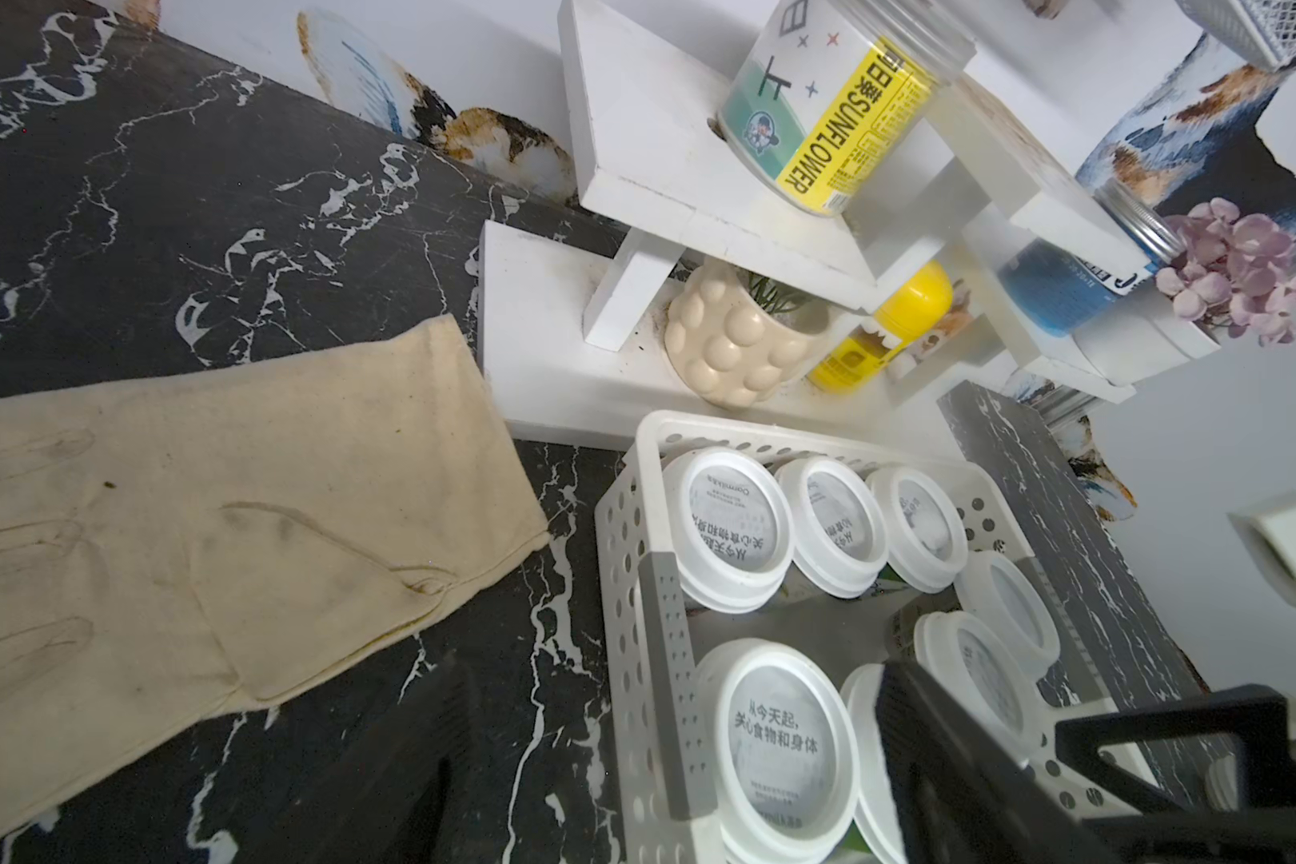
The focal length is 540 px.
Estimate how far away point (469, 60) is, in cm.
37.3
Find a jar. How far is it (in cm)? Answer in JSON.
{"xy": [855, 53], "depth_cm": 21.6}
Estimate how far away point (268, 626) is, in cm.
18.7
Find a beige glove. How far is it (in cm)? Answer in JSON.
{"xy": [194, 535], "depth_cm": 19.0}
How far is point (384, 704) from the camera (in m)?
0.080
